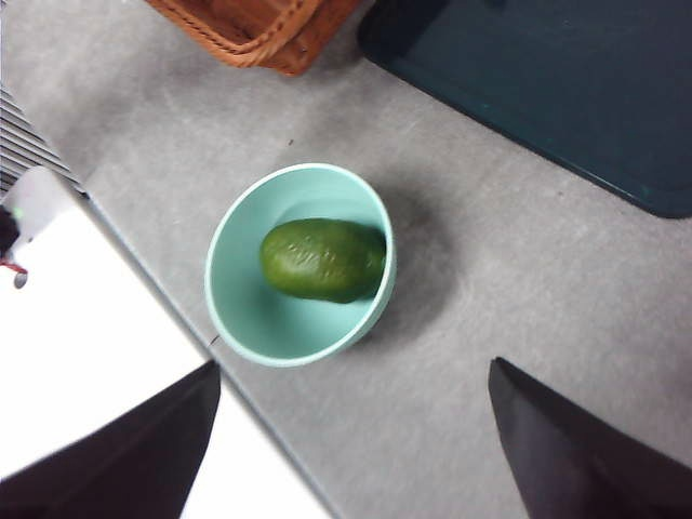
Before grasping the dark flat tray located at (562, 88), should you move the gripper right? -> yes
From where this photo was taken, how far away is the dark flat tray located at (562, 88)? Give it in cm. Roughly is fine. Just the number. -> 30
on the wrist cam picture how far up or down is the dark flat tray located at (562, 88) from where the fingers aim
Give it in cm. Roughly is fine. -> 6 up
